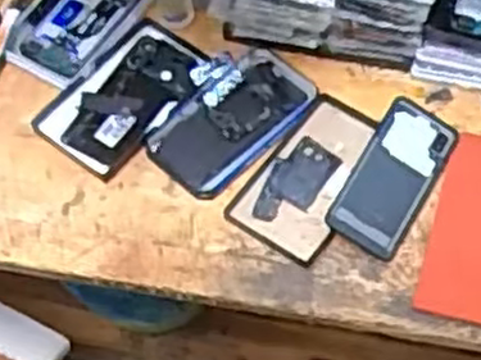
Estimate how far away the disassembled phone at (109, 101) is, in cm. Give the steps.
Edges: (66, 155), (181, 40)
Actual size across the line of sight ≈ 16.9 cm
Size in the image = √((181 − 66)² + (155 − 40)²) = 163 px
Focal length ≈ 910 px
Depth = focal length × actual size / size in the image = 910 × 16.9 / 163 = 94.3 cm
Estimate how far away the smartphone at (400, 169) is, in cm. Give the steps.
Edges: (431, 113), (354, 245)
Actual size across the line of sight ≈ 15.1 cm
Size in the image = √((431 − 354)² + (245 − 113)²) = 153 px
Depth = focal length × actual size / size in the image = 910 × 15.1 / 153 = 89.8 cm
